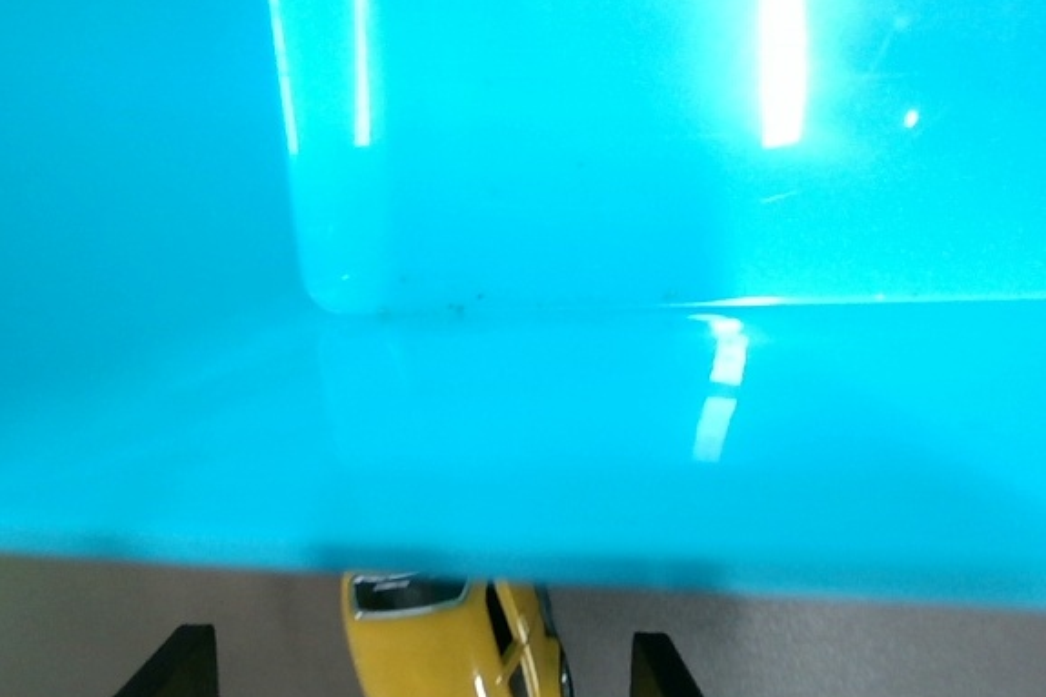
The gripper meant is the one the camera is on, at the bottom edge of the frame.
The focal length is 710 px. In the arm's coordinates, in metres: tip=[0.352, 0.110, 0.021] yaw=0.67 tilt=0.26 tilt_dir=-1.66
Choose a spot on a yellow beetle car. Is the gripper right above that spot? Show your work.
Yellow beetle car: at (461, 668)
Spot straight below the gripper: (425, 671)
Error right in the picture ≈ 0.009 m
Error up in the picture ≈ 0.005 m
Picture right, in the arm's axes = (cos(yaw), sin(yaw)) = (cos(0.67), sin(0.67)) = (0.784, 0.621)
Picture up, in the arm's axes = (-sin(yaw), cos(yaw)) = (-0.621, 0.784)
Move = error right × picture right + error up × picture up = 0.009 × (0.784, 0.621) + 0.005 × (-0.621, 0.784) = (0.004, 0.010) m
New position = tip + move = (0.352, 0.110) + (0.004, 0.010) = (0.356, 0.120) m
Length of the move = √(0.004² + 0.010²) = 0.011 m
Lined up (within 0.02 m)? 0.011 < 0.02, so yes
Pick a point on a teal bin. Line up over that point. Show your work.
Teal bin: at (632, 270)
Spot straight below the gripper: (425, 671)
Error right in the picture ≈ 0.043 m
Error up in the picture ≈ 0.090 m
Picture right, in the arm's axes = (cos(yaw), sin(yaw)) = (cos(0.67), sin(0.67)) = (0.784, 0.621)
Picture up, in the arm's axes = (-sin(yaw), cos(yaw)) = (-0.621, 0.784)
Move = error right × picture right + error up × picture up = 0.043 × (0.784, 0.621) + 0.090 × (-0.621, 0.784) = (-0.022, 0.097) m
New position = tip + move = (0.352, 0.110) + (-0.022, 0.097) = (0.330, 0.207) m
Length of the move = √((-0.022)² + 0.097²) = 0.099 m
Lined up to begin with (within 0.02 m)? 0.099 ≥ 0.02, so no
